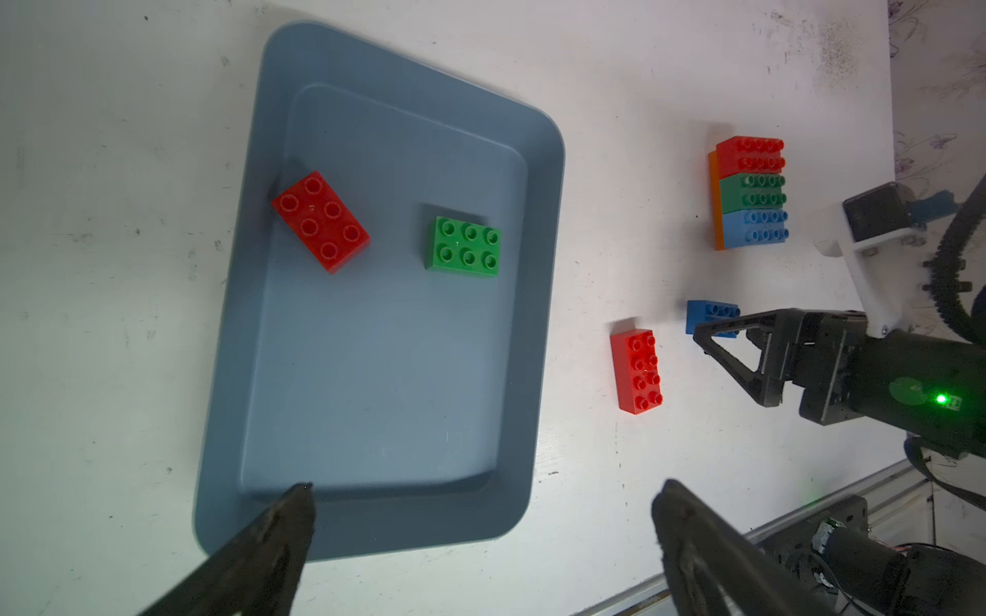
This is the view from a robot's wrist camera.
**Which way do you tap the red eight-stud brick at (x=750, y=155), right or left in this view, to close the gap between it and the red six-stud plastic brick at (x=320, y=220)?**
Left

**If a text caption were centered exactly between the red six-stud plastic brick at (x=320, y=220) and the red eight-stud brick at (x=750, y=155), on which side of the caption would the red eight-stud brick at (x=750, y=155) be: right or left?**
Right

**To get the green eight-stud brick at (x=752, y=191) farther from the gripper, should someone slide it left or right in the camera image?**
Right

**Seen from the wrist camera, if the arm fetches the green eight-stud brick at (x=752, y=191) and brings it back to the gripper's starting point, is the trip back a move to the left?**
Yes

